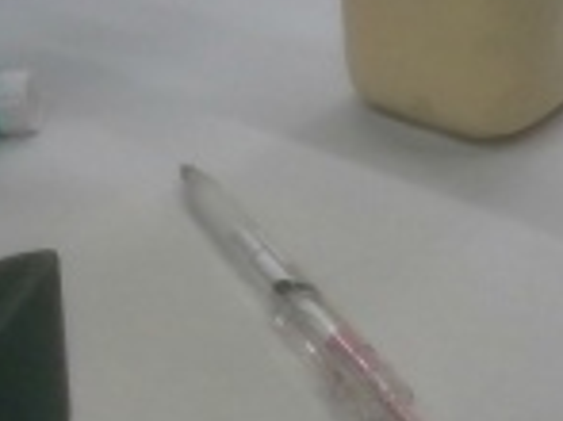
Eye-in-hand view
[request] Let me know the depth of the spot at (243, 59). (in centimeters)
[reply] roughly 39.7 centimeters
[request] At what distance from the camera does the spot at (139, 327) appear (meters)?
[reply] roughly 0.243 meters
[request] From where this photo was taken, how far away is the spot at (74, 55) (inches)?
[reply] roughly 16.4 inches
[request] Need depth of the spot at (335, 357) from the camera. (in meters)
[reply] roughly 0.223 meters
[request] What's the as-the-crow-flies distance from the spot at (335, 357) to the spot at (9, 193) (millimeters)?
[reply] roughly 154 millimeters
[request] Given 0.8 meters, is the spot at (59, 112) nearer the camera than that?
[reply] yes
